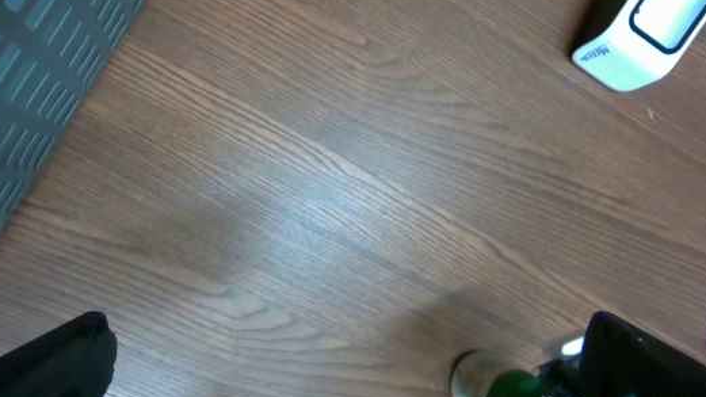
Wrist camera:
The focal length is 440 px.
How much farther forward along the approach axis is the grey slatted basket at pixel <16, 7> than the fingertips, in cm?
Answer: 13.6 cm
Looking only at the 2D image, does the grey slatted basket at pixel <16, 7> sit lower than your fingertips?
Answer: no
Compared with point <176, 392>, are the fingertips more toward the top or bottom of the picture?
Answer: top
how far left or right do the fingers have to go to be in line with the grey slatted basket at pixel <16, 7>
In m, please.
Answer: left: 0.137 m
